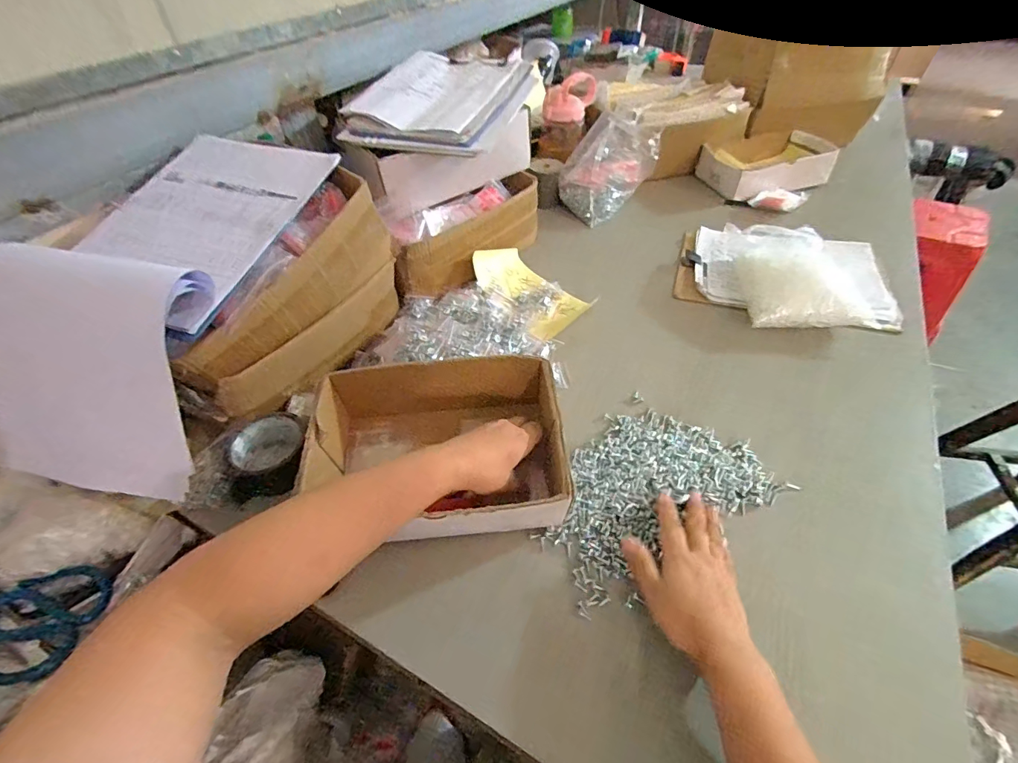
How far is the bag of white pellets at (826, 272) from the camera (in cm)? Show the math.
Endpoints: (734, 276), (882, 279)
Physical span ≈ 23.3 cm
Apparent span = √((882 - 734)² + (279 - 276)²) = 148 px
Focal length ≈ 440 px
Depth = focal length × physical span / apparent span = 440 × 23.3 / 148 = 69.3 cm
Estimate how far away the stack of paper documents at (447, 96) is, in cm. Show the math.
Endpoints: (352, 99), (519, 111)
Physical span ≈ 28.9 cm
Apparent span = √((519 - 352)² + (111 - 99)²) = 167 px
Depth = focal length × physical span / apparent span = 440 × 28.9 / 167 = 76.1 cm
